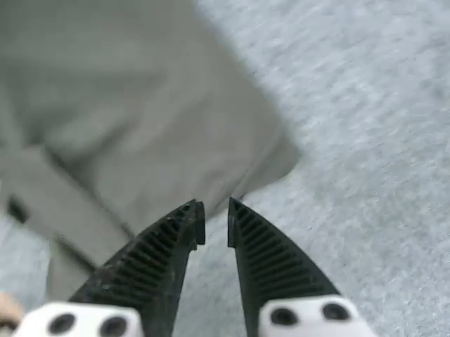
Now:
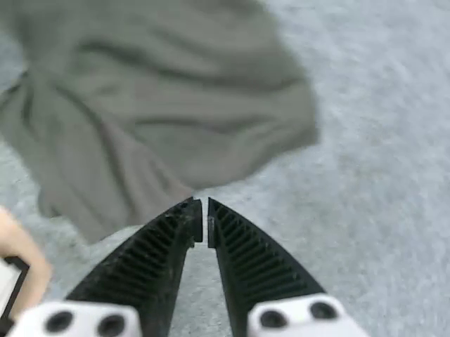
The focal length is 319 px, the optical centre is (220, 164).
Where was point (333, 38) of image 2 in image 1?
[285, 71]
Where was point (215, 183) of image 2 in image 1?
hidden
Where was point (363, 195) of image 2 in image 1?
[350, 226]
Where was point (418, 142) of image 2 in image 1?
[405, 164]
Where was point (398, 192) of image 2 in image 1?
[391, 219]
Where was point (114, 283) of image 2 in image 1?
on the gripper
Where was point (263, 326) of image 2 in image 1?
on the gripper
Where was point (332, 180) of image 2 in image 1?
[312, 215]
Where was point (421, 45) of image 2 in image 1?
[392, 62]
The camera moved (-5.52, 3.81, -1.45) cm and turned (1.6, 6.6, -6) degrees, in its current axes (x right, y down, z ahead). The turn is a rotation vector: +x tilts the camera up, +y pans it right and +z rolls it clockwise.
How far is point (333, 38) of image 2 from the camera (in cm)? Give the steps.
In image 1: (285, 71)
Lens distortion: small
With the camera's turn undone = (285, 71) rotated by (-1.6, -6.6, 6) degrees = (256, 87)
Shift in x = 256 - 333 = -77 px
Pixels from centre = 256 - 220 = 36 px
Depth = (focal length × move right - pixels from centre × move ahead) / shift = (319 × (-5.52) - 36 × (-1.45)) / (-77) = (-1760.88 - (-52.2)) / (-77) = -1708.68 / (-77) = 22.2 cm
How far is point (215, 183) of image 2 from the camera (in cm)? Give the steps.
In image 1: hidden, so can't triangulate
Depth by eye ≈ 24.9 cm
